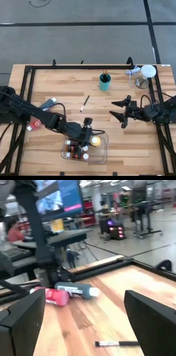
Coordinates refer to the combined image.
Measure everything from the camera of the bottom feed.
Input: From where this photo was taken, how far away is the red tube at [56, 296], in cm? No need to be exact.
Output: Roughly 51 centimeters
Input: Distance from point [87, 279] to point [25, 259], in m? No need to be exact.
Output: Roughly 0.50 meters
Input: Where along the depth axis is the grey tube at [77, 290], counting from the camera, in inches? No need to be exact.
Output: Roughly 21 inches
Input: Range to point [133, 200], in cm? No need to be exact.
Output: Roughly 477 centimeters
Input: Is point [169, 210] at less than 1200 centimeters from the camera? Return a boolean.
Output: True
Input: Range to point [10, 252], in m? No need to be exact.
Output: Roughly 1.13 meters
